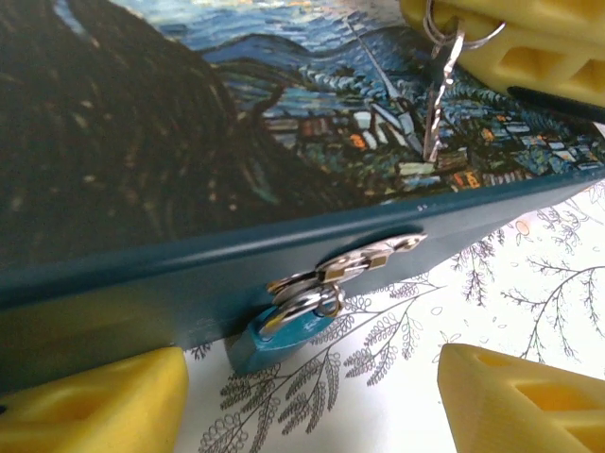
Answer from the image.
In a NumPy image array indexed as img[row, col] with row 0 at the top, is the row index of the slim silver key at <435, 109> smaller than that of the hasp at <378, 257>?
yes
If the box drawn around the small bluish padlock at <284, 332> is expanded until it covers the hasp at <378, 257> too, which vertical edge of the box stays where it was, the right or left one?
left
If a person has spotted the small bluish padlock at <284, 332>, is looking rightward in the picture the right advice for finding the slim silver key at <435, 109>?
yes
